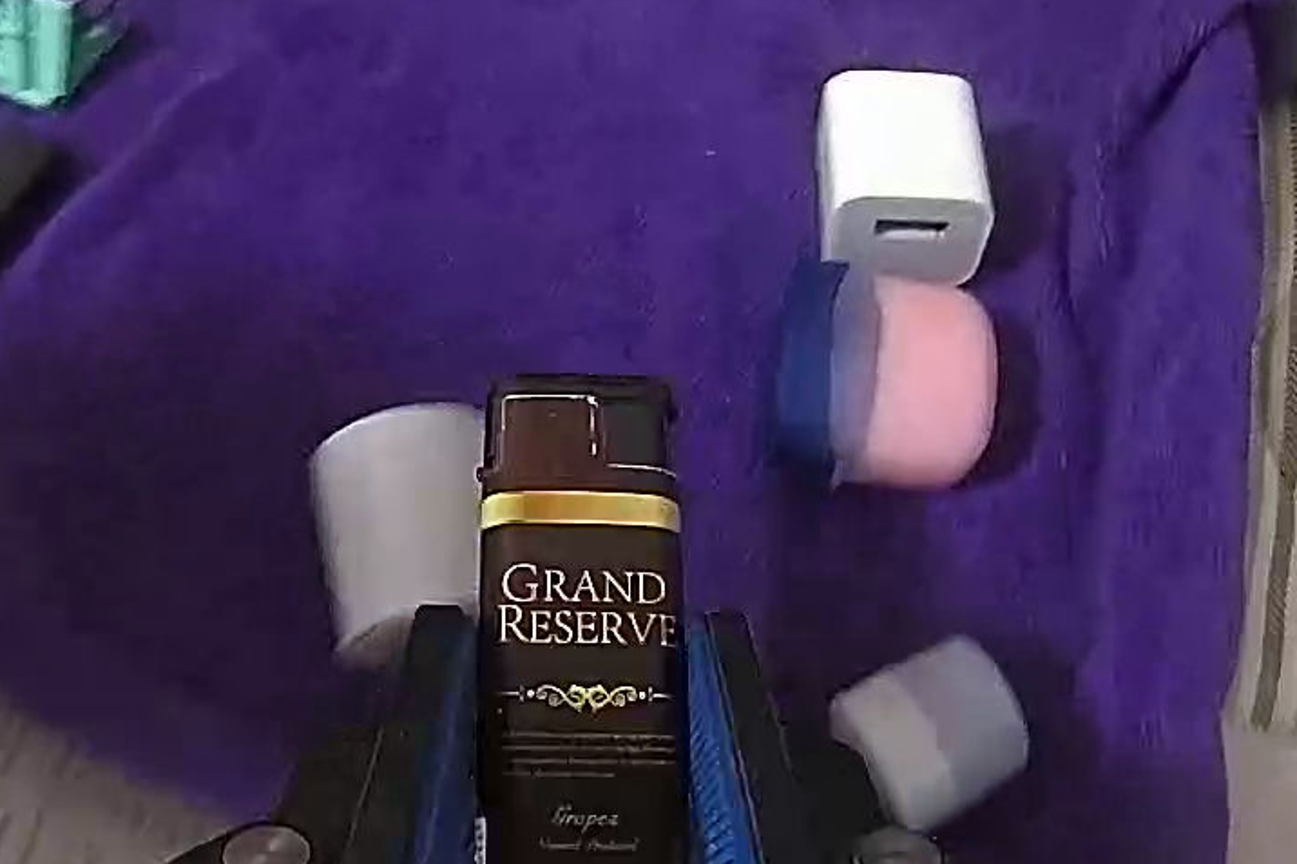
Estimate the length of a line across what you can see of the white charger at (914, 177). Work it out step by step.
True size ≈ 2.8 cm
Edges: (819, 177), (988, 177)
Apparent size = 988 - 819 = 169 px
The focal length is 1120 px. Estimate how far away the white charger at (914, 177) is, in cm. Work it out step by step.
Distance from the camera = focal length · true size / apparent size = 1120 · 2.8 / 169 = 18.6 cm
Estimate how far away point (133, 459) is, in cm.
19.3
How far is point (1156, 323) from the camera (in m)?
0.166
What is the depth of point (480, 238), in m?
0.208
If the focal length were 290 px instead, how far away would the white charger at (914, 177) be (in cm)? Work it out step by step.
Distance from the camera = focal length · true size / apparent size = 290 · 2.8 / 169 = 4.8 cm
